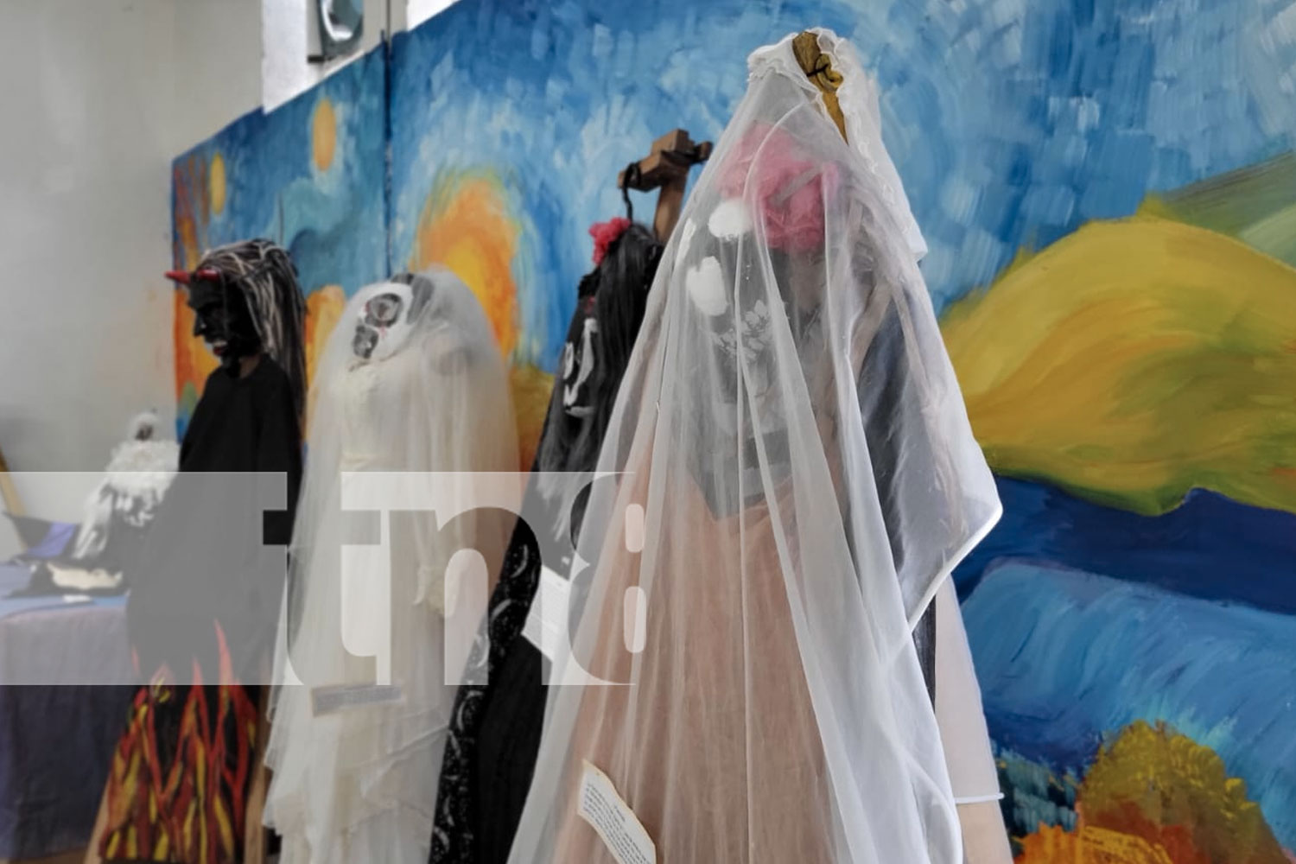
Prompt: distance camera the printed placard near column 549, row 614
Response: The camera is separated from the printed placard near column 549, row 614 by 2.162 metres.

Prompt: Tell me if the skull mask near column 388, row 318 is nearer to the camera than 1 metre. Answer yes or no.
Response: No.

